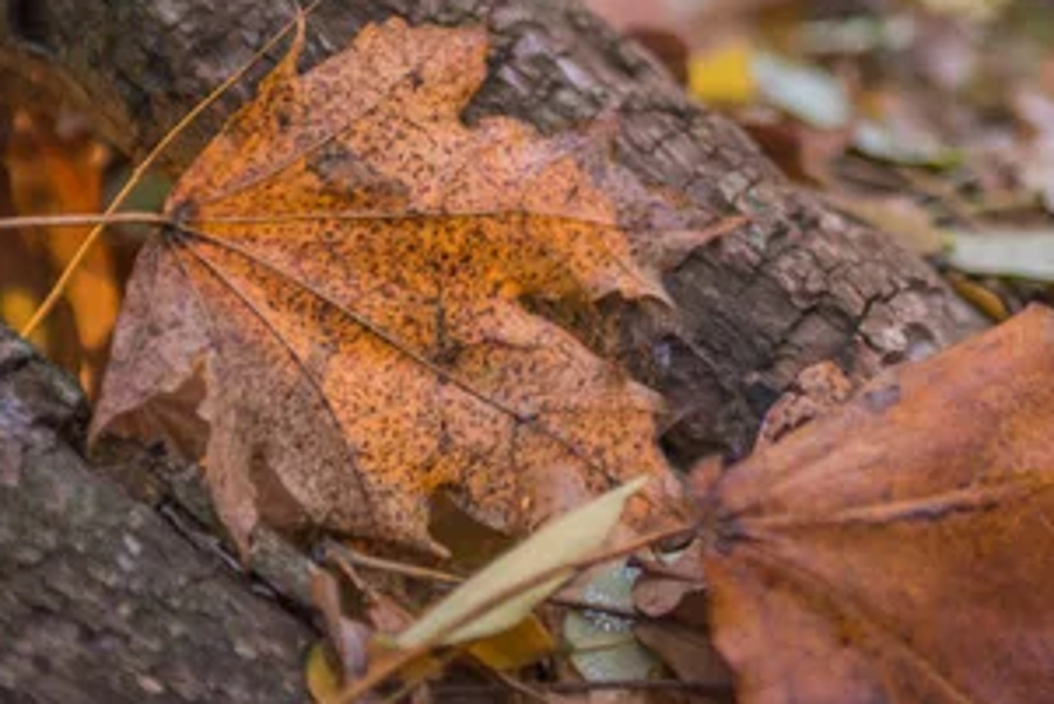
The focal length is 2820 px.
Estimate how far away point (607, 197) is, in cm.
46.4
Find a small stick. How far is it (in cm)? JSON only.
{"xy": [159, 152], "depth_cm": 46.5}
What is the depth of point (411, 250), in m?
0.459
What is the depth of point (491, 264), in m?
0.458
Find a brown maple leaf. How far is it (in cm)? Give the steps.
Location: (390, 302)
Opposite edges: (117, 337), (719, 225)
Apparent size = √((719 − 117)² + (337 − 225)²) = 612 px
Real size ≈ 9.9 cm
Depth = focal length × real size / apparent size = 2820 × 9.9 / 612 = 45.6 cm
